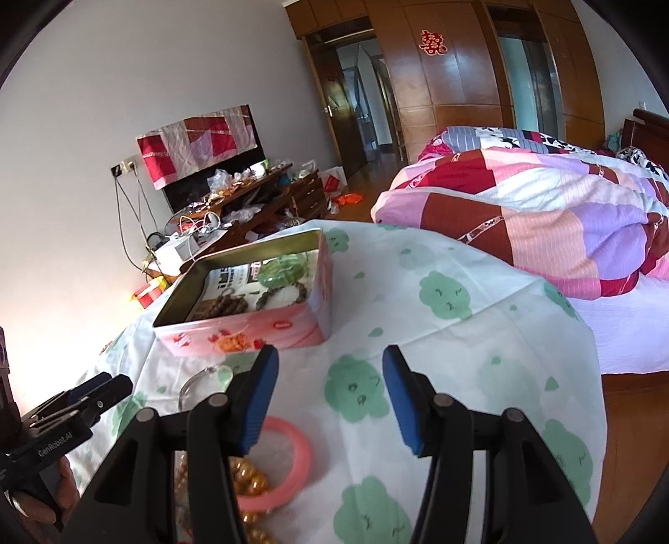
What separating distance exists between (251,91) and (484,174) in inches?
82.92

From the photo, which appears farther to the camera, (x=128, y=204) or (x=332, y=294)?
(x=128, y=204)

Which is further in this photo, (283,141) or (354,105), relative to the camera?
(354,105)

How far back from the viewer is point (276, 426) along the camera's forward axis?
163 millimetres

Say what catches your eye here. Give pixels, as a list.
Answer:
- pink bangle [293,452]
- patchwork quilt [544,218]

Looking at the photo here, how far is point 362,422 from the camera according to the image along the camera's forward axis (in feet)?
0.509

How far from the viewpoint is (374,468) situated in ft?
0.412

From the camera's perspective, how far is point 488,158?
0.562 meters

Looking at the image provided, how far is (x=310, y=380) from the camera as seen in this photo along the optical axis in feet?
0.648

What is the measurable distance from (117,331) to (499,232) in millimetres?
1757

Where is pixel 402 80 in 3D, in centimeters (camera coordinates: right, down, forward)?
(82.4, -223.7, 205.0)

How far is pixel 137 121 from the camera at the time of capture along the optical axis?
100.9 centimetres

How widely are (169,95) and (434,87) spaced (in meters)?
2.492

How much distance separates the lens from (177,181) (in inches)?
48.99

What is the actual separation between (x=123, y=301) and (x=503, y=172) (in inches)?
71.52

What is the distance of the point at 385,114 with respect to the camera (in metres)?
3.394

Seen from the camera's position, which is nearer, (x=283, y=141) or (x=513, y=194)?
(x=513, y=194)

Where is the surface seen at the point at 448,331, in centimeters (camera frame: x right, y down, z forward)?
(9.9, 3.8, 19.0)
